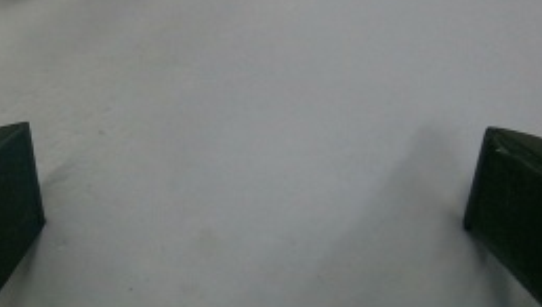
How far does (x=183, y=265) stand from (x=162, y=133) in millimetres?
31

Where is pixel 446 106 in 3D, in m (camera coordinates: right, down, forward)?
(0.043, -0.012, 0.118)

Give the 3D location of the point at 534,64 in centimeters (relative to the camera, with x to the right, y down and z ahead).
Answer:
(6.9, -2.3, 12.7)

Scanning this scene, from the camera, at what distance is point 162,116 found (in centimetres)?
10.7

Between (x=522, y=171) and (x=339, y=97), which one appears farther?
(x=339, y=97)

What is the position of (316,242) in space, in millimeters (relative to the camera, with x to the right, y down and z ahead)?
(9, 19, 99)

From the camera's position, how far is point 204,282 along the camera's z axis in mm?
93

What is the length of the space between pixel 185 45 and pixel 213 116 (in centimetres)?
2.2

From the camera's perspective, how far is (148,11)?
0.12 meters

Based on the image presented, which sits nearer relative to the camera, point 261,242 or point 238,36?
point 261,242

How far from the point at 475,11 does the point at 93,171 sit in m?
0.11

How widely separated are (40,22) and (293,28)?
0.07m

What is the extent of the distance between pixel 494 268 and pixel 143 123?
3.30 inches

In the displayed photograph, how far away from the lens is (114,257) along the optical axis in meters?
0.09

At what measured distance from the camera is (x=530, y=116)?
0.393 feet

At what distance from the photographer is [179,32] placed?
0.12m

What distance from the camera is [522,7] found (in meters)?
0.14

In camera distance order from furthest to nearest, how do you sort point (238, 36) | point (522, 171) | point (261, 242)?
point (238, 36)
point (261, 242)
point (522, 171)

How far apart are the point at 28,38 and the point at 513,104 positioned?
12.5cm

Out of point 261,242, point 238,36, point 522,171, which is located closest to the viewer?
point 522,171

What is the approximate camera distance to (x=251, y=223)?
9.9 cm

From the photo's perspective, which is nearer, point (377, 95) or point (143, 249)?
point (143, 249)

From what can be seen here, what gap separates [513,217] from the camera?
8.0 centimetres
